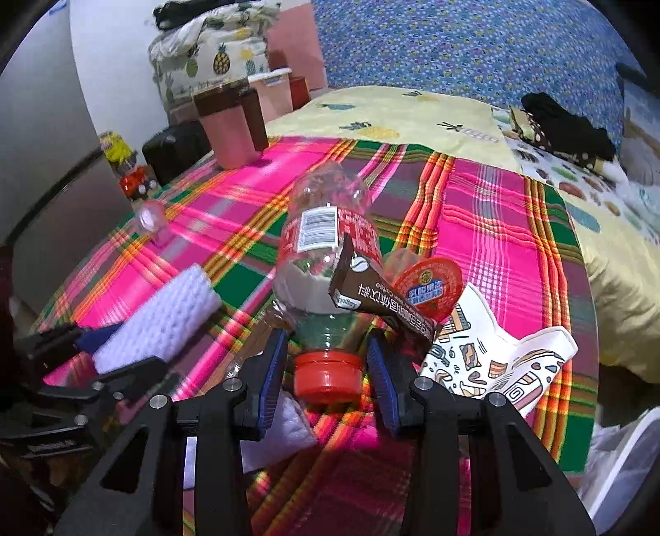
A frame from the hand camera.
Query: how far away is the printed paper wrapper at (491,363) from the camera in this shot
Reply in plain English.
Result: The distance between the lens and the printed paper wrapper at (491,363) is 106 millimetres.
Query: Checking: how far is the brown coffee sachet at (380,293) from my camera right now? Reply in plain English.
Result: Along the camera's viewing axis, the brown coffee sachet at (380,293) is 104 millimetres out.
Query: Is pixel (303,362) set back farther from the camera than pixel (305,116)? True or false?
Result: false
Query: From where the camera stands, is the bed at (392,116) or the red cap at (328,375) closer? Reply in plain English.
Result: Between the bed at (392,116) and the red cap at (328,375), the lens is nearest to the red cap.
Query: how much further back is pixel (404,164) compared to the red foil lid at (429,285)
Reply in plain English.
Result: Depth-wise, pixel (404,164) exceeds the red foil lid at (429,285) by 149 millimetres.
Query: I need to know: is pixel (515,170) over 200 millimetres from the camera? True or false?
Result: true
